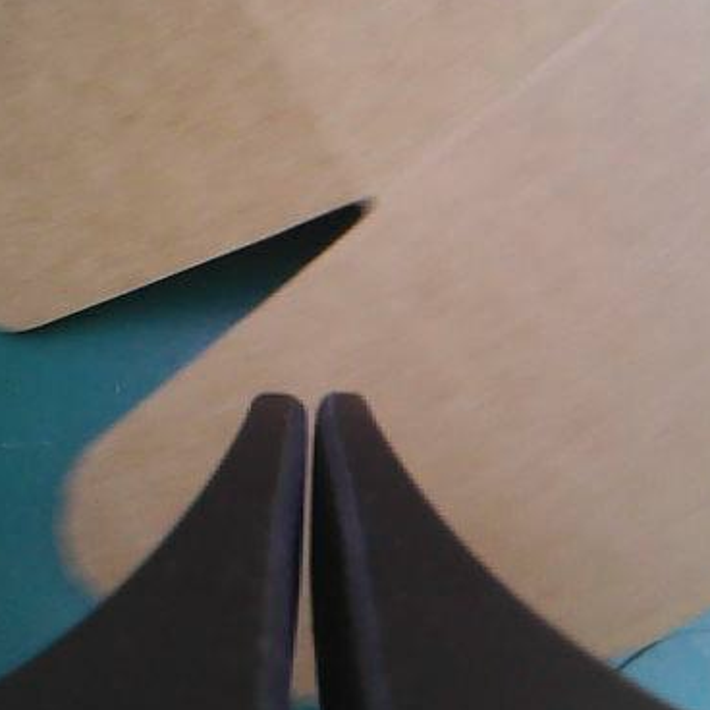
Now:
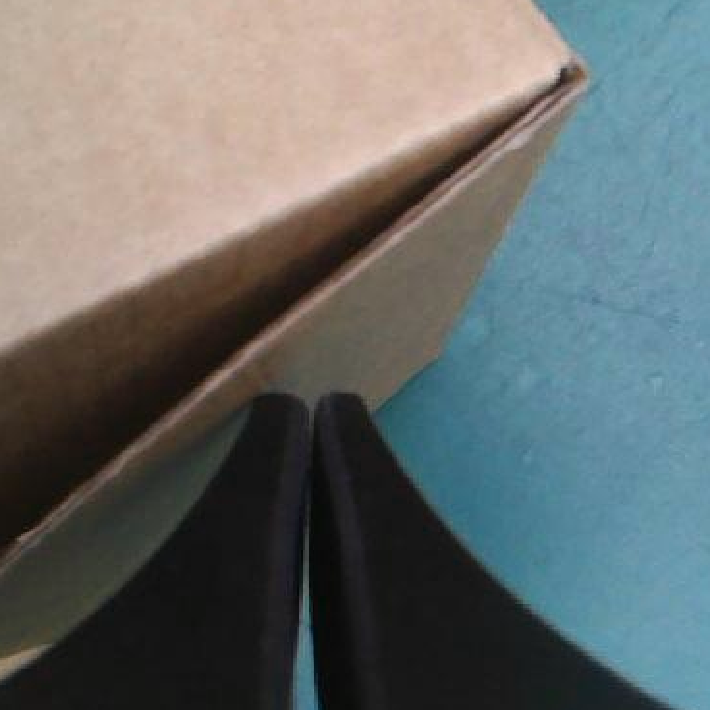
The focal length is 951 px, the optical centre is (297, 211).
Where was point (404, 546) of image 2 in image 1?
on the gripper
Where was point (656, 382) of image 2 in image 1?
out of view
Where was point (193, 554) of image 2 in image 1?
on the gripper
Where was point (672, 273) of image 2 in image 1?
out of view
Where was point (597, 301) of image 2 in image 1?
out of view
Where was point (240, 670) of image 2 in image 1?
on the gripper
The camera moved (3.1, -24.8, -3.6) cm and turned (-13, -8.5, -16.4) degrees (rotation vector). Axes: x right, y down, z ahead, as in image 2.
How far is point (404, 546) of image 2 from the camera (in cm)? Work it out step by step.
Same point in image 1: it moves with the camera, so can't triangulate
Estimated depth: about 8.4 cm
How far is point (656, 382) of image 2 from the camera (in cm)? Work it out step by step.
Same point in image 1: out of view, so can't triangulate
Estimated depth: about 27.8 cm
